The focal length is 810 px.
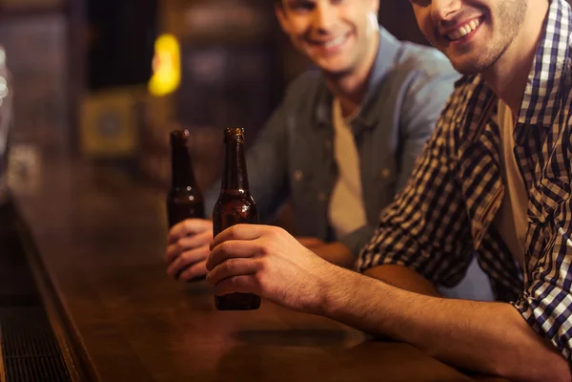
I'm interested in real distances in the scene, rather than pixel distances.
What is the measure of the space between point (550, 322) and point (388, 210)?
651 millimetres

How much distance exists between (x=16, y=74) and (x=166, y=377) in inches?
254

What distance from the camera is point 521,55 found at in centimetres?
129

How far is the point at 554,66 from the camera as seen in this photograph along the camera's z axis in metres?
1.23

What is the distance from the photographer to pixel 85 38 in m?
7.30

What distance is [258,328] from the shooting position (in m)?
1.19

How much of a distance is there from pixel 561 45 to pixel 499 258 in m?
0.44

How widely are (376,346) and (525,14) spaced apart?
0.57 meters

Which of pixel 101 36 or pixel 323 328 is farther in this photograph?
pixel 101 36

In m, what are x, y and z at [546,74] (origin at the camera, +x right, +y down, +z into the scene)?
(0.40, -0.18, 1.23)

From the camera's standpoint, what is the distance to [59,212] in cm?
276

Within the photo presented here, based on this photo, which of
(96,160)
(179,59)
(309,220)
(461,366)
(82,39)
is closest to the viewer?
(461,366)

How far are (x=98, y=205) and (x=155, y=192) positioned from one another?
0.44m

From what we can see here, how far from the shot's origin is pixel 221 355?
1053 mm

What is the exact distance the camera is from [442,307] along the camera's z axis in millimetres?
1096

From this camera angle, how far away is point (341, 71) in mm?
2002

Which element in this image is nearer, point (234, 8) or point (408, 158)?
point (408, 158)

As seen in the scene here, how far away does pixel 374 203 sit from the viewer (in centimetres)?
196

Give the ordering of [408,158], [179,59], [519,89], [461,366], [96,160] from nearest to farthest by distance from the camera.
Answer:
1. [461,366]
2. [519,89]
3. [408,158]
4. [96,160]
5. [179,59]

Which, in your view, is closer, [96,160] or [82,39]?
[96,160]

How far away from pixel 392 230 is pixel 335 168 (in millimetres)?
580

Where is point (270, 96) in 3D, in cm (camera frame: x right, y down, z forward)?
(-17, -99, 859)

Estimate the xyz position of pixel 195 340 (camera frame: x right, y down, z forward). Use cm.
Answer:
(-13, 21, 113)
